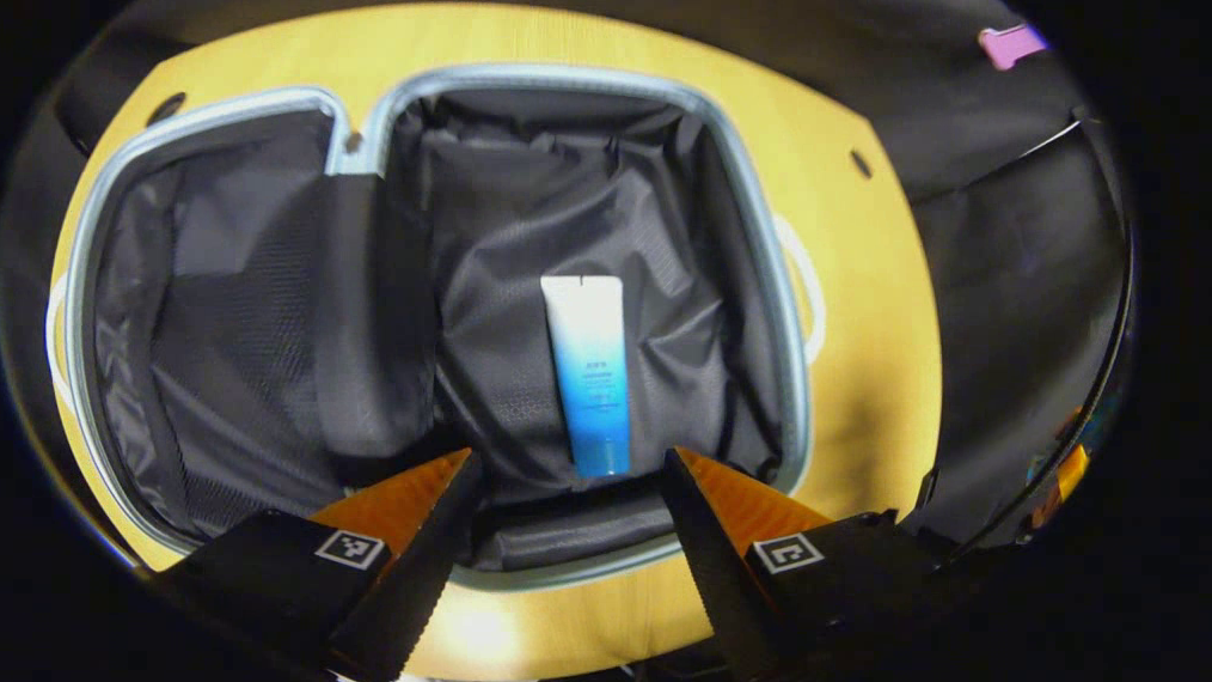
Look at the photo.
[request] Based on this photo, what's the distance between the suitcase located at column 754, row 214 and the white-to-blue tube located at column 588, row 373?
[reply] 138 millimeters
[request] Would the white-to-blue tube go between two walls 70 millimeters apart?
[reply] yes
